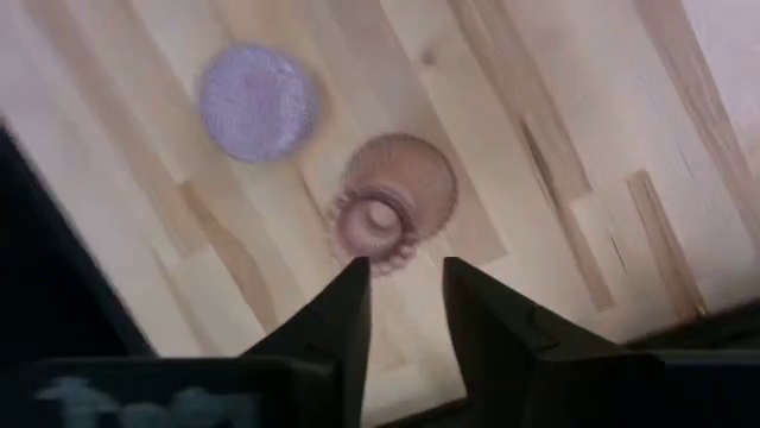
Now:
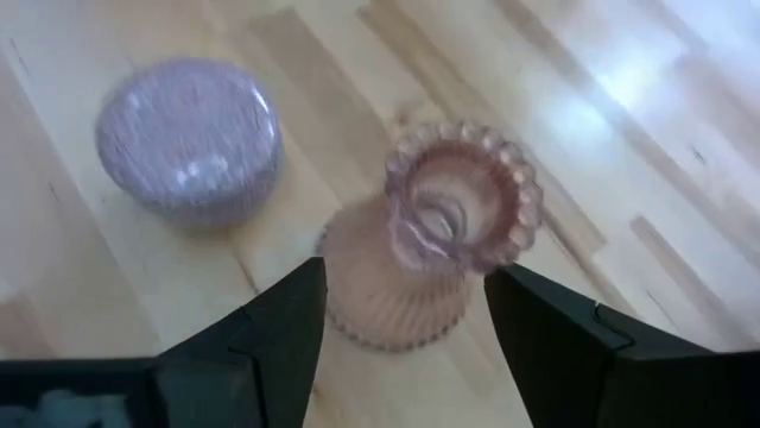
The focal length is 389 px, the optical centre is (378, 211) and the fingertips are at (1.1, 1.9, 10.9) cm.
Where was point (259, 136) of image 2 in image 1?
[294, 108]
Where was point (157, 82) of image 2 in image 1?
[227, 71]
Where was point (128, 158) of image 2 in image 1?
[217, 128]
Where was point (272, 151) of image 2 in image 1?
[304, 119]
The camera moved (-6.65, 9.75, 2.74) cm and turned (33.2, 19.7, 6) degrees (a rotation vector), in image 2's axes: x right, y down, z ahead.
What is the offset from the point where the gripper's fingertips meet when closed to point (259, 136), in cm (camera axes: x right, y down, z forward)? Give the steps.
Match in image 1: (294, 108)
Lens distortion: small
Without the rotation = (294, 108) rotated by (-33.2, -19.7, -6) degrees = (128, 364)
Disparity in y = 364 - 136 = 228 px
Pixels from centre = 364 - 211 = 153 px
Depth = (focal length * move down - pixels from centre * move ahead) / disparity = (389 * 9.75 - 153 * 2.74) / 228 = (3792.75 - 419.22) / 228 = 3373.53 / 228 = 14.8 cm
Right of the camera = (x - centre x) * depth / focal length = (259 - 378) * 14.8 / 389 = -4.5 cm
Down from the camera = (y - centre y) * depth / focal length = (136 - 211) * 14.8 / 389 = -2.9 cm
Offset = (right, down, depth) - fingertips = (-4.5, -2.9, 14.8) - (1.1, 1.9, 10.9) = (-5.6, -4.8, 3.9) cm
Between the fingers? no
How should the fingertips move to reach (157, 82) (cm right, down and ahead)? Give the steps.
Match in image 1: (227, 71)
Lens distortion: small
Without the rotation = (227, 71) rotated by (-33.2, -19.7, -6) degrees = (41, 329)
Disparity in y = 329 - 82 = 247 px
Pixels from centre = 329 - 211 = 118 px
Depth = (focal length * move down - pixels from centre * move ahead) / disparity = (389 * 9.75 - 118 * 2.74) / 247 = (3792.75 - 323.32) / 247 = 3469.43 / 247 = 14.0 cm
Right of the camera = (x - centre x) * depth / focal length = (157 - 378) * 14.0 / 389 = -8.0 cm
Down from the camera = (y - centre y) * depth / focal length = (82 - 211) * 14.0 / 389 = -4.6 cm
Offset = (right, down, depth) - fingertips = (-8.0, -4.6, 14.0) - (1.1, 1.9, 10.9) = (-9.1, -6.5, 3.1) cm
Between the fingers? no
